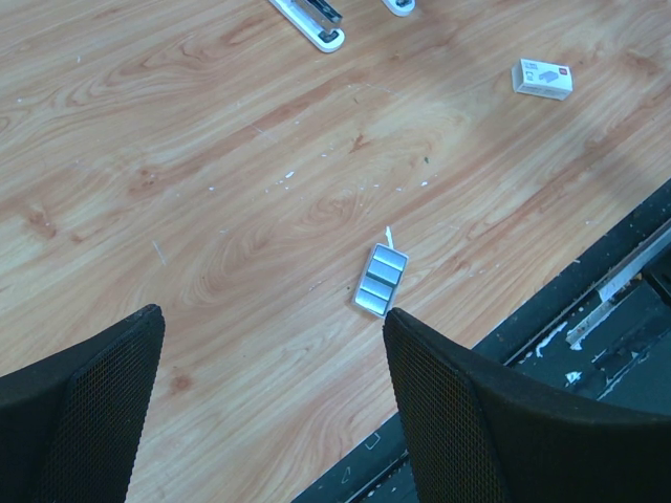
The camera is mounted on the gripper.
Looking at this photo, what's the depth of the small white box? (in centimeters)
roughly 45.2 centimeters
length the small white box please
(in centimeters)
roughly 5.9 centimeters
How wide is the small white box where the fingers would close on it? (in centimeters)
roughly 3.4 centimeters
